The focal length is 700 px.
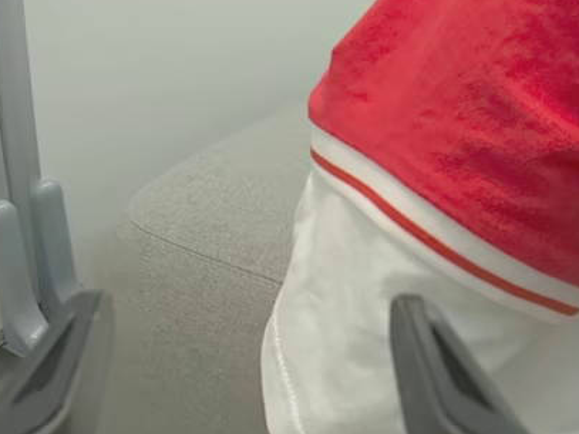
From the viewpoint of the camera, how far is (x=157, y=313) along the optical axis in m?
0.496

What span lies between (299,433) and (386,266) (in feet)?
0.251

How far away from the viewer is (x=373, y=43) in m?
0.244

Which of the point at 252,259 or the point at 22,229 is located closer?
the point at 252,259

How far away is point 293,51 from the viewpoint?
116.7cm

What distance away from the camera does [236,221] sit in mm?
505

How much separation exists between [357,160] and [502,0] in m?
0.064

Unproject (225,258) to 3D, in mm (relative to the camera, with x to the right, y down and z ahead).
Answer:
(-45, 29, 486)

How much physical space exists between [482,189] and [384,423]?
0.090m

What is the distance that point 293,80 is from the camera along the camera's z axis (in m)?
1.191

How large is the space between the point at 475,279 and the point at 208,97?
83.2 centimetres

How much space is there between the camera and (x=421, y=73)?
8.69 inches

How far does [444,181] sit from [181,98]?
2.573ft

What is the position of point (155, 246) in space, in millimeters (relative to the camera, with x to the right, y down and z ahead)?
(-100, 22, 510)

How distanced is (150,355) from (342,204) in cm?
30.7

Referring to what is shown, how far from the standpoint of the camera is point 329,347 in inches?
9.74

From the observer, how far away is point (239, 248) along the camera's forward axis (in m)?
0.487

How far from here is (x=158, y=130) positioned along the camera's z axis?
93.7 centimetres

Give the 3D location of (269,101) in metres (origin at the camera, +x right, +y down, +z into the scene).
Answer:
(-0.034, -0.187, 1.151)
